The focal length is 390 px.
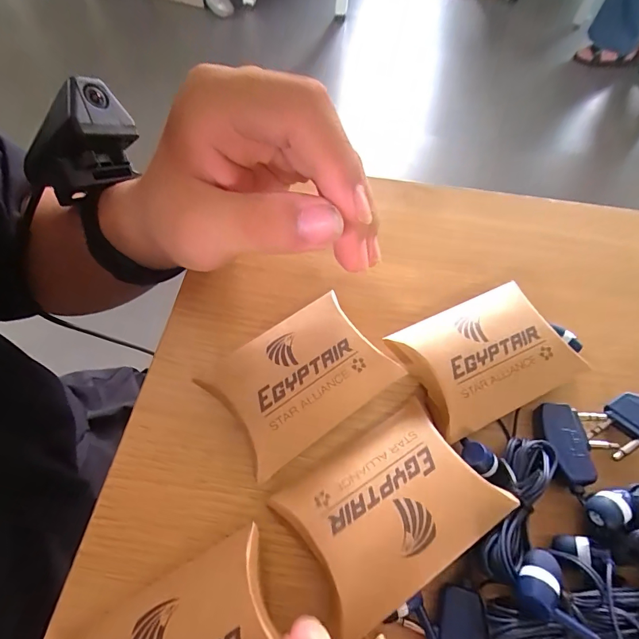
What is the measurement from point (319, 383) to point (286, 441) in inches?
1.08

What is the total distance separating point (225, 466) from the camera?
166mm

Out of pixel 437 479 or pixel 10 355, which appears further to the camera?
pixel 10 355

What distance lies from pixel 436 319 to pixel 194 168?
12.8cm

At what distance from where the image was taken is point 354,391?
0.17 metres

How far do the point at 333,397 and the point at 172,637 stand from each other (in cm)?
9.6

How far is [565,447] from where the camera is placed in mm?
163

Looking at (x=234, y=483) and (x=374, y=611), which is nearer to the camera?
(x=374, y=611)

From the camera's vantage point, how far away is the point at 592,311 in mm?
211

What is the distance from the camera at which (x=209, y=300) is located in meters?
0.20

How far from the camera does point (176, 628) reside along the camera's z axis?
125 mm

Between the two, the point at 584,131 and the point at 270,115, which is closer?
the point at 270,115

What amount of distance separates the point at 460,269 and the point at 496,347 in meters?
0.06

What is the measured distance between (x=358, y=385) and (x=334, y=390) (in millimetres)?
11

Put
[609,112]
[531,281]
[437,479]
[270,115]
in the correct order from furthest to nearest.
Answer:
[609,112]
[531,281]
[437,479]
[270,115]

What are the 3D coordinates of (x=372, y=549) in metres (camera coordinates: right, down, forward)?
(0.018, 0.080, 0.135)

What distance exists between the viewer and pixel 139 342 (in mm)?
452

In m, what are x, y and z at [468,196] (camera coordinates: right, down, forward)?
(0.095, -0.078, 0.245)

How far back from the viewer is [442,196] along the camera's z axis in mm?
239

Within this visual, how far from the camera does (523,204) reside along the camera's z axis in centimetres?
24.5

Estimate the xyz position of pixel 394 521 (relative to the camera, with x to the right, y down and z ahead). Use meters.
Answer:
(0.027, 0.073, 0.139)

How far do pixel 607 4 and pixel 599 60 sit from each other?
34.7 cm

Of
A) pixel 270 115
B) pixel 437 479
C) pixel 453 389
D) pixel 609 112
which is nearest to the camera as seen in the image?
pixel 270 115
